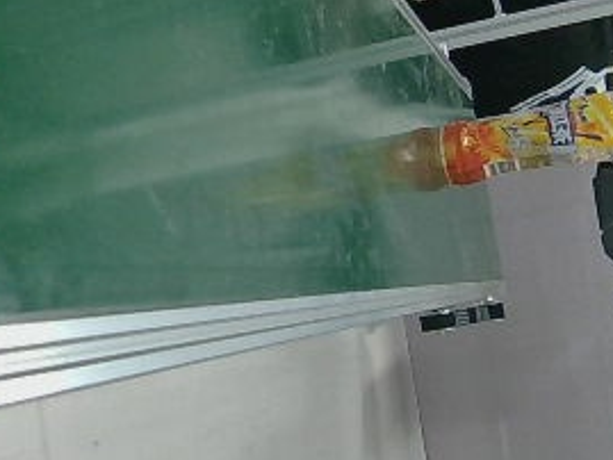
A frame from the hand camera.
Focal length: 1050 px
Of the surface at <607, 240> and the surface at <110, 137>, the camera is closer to the surface at <110, 137>.
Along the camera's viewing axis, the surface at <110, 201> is 29.5 centimeters out.
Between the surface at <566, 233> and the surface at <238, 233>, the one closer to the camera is the surface at <238, 233>.
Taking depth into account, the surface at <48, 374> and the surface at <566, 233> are 146.1 centimeters apart.
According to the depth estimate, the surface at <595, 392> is 162.6 centimeters from the camera.
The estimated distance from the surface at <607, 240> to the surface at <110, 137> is 110.3 centimeters.
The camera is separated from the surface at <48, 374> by 25.0 centimeters.
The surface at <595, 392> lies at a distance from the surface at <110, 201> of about 144.1 centimeters.
